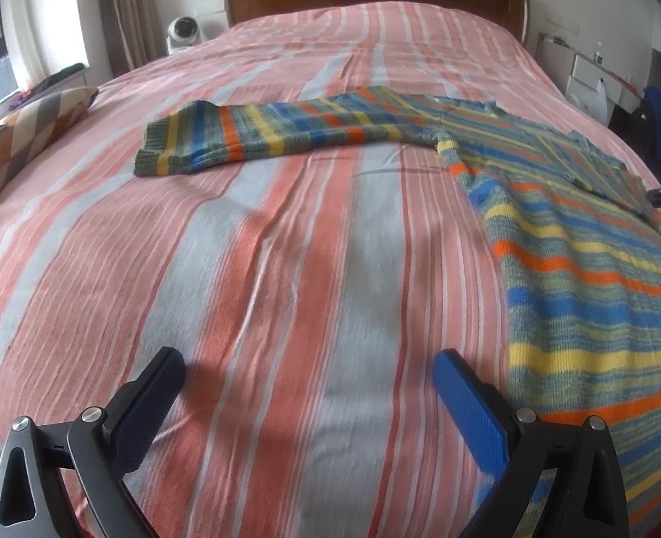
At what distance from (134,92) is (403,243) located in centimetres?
56.1

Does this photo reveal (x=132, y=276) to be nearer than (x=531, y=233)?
Yes

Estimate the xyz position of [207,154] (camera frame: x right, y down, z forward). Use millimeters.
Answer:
(-86, -82, 188)

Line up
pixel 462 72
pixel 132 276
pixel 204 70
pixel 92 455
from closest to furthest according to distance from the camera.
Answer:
pixel 92 455, pixel 132 276, pixel 204 70, pixel 462 72

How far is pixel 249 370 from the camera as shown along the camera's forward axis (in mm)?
96

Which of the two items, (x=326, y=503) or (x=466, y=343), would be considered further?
(x=466, y=343)

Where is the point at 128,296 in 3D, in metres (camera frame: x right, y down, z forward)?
(-0.088, 0.013, 0.109)

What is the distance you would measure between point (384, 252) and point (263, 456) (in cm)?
9.6

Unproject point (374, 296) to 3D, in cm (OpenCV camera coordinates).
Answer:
(1.7, 1.1, 11.7)

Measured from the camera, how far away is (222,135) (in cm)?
21.1

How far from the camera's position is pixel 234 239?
0.134 metres

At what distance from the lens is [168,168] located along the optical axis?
0.182 meters

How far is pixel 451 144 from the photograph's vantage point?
19.4 centimetres

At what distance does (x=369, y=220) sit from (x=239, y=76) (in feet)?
1.217

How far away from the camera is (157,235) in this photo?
0.133m

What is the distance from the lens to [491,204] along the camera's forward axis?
0.493 feet

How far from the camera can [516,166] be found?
0.204 metres

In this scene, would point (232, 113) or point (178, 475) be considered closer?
point (178, 475)

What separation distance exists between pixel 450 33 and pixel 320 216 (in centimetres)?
144.6

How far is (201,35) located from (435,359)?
229.7 cm

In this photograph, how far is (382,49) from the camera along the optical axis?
0.632 m

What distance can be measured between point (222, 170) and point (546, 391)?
219 millimetres

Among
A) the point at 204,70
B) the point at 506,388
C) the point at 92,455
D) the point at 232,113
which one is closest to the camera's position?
the point at 92,455
